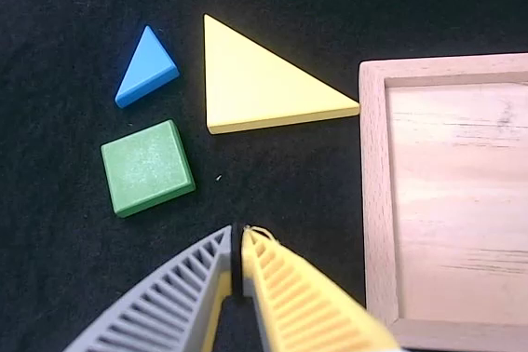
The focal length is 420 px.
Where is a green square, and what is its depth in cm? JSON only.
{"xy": [147, 169], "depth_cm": 18.5}
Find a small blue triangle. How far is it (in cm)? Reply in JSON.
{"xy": [151, 69], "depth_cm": 20.7}
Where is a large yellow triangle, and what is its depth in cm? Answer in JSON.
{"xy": [254, 89], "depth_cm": 19.7}
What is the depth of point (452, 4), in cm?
20.3
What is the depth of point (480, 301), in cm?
15.0
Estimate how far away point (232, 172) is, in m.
0.18
